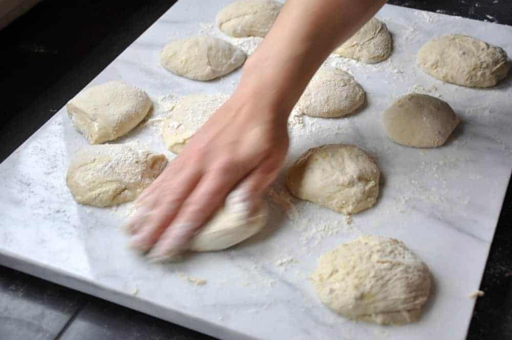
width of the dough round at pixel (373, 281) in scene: 10.0 centimeters
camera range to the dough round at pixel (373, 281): 68.6 centimeters
